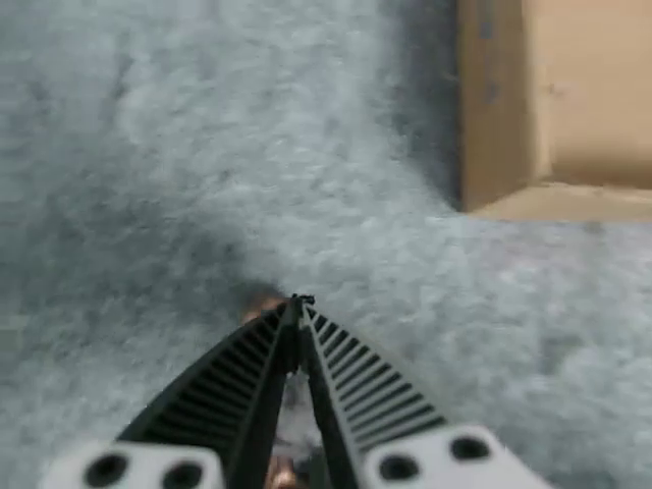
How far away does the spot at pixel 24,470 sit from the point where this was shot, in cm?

Approximately 15.5cm

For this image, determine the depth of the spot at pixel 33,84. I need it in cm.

Approximately 17.9cm

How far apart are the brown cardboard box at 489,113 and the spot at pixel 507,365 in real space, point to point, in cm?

Approximately 9.0cm

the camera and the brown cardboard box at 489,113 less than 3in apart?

No

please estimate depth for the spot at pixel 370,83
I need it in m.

Approximately 0.185m

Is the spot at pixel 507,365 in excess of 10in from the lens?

No

